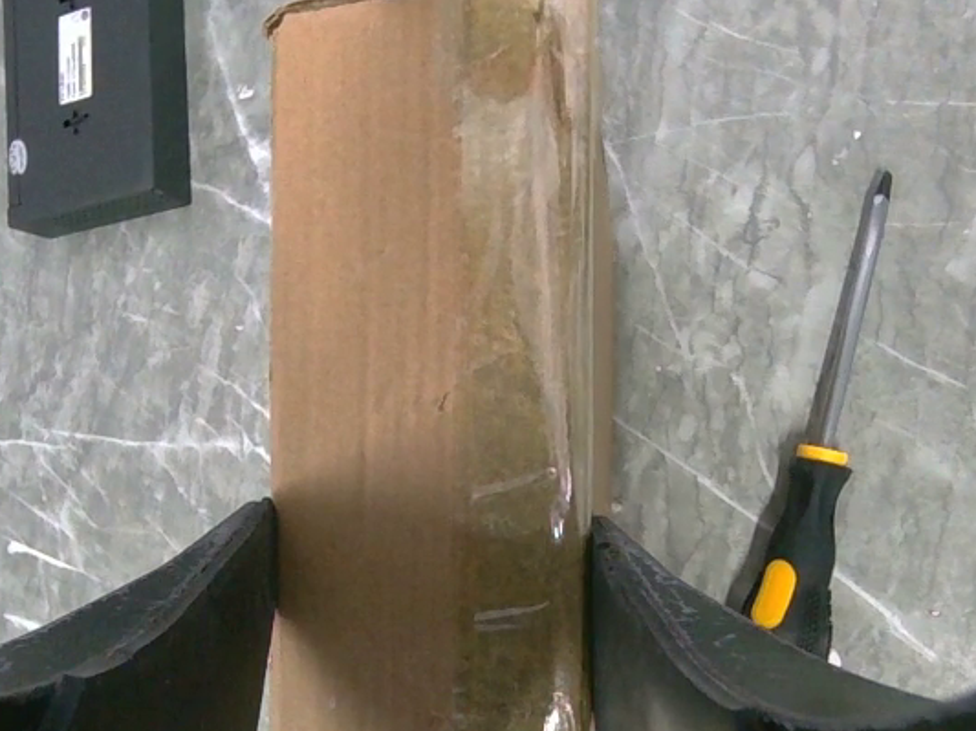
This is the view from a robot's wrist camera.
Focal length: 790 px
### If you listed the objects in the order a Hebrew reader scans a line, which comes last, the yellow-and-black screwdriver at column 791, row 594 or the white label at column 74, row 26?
the white label

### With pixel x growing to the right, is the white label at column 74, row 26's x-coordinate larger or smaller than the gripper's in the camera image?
smaller

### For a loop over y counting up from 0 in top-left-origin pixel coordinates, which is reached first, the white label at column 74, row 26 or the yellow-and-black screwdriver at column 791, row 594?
the white label

